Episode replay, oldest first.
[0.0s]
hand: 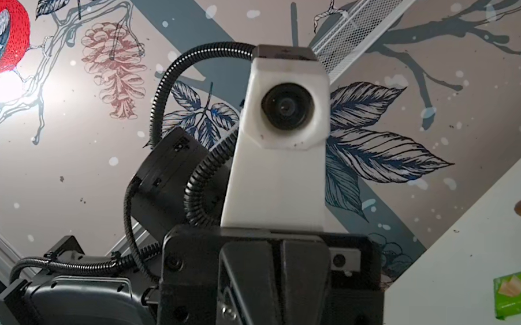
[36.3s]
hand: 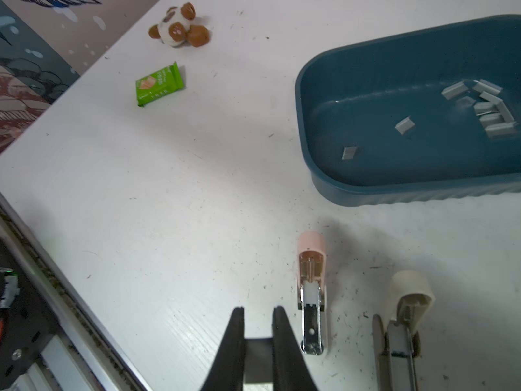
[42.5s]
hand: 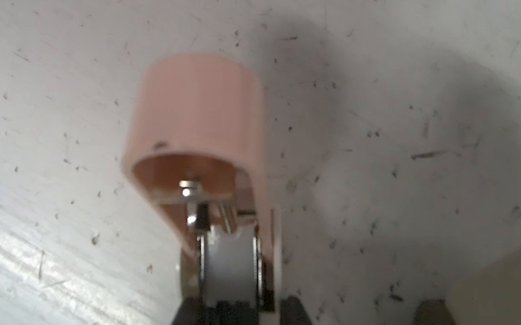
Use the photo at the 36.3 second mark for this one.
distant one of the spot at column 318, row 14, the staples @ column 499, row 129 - The spot at column 318, row 14
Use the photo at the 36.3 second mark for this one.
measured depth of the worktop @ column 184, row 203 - 28.1 centimeters
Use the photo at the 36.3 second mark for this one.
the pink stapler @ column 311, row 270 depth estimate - 17.7 centimeters
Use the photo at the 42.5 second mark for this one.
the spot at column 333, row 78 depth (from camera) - 12.6 centimeters
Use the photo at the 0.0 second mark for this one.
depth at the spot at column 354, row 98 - 71.3 centimeters
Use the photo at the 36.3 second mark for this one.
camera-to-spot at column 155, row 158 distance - 31.9 centimeters
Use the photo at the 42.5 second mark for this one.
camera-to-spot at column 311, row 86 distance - 12.6 centimeters
